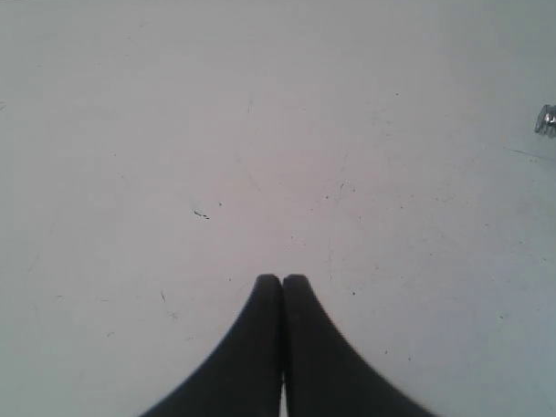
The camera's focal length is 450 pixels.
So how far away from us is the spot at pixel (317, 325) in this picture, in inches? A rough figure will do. about 4 in
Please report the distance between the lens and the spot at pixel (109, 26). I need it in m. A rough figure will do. about 0.57 m
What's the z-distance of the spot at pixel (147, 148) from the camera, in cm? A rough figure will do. about 38 cm
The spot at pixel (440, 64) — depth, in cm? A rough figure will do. about 49 cm
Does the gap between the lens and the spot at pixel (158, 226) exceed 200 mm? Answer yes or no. yes
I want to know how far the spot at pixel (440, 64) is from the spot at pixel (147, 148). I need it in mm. about 324 mm
